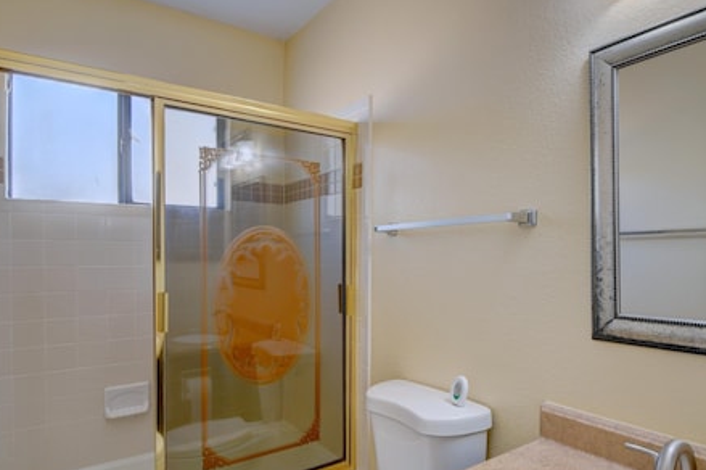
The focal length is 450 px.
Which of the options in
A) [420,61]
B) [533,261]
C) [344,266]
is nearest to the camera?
[533,261]

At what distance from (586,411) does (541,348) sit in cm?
19

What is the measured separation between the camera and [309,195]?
1.95m

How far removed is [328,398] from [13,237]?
1480 millimetres

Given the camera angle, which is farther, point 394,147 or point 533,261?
point 394,147

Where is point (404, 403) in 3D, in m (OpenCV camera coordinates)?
(0.16, 0.53, 1.36)

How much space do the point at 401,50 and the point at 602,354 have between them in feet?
4.35

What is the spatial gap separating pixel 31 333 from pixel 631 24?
2401 millimetres

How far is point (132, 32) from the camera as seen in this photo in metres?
2.32

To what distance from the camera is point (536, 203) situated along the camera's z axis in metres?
1.21

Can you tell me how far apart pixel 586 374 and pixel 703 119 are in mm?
637

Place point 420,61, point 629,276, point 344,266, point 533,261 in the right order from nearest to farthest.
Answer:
1. point 629,276
2. point 533,261
3. point 420,61
4. point 344,266

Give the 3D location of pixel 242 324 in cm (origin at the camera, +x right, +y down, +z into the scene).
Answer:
(-43, 36, 180)

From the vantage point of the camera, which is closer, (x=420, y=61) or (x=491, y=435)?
(x=491, y=435)

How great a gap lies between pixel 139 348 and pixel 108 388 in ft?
0.69

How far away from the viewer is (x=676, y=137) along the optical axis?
95 cm

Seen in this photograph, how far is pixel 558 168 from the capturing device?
1.16m

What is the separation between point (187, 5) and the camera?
7.77 feet

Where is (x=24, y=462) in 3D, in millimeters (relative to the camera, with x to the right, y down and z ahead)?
(-1374, 966, 1948)

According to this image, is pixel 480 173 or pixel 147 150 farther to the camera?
pixel 147 150

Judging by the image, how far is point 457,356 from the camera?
4.71ft

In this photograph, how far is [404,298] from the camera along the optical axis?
5.57ft

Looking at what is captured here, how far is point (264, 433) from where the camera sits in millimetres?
1845
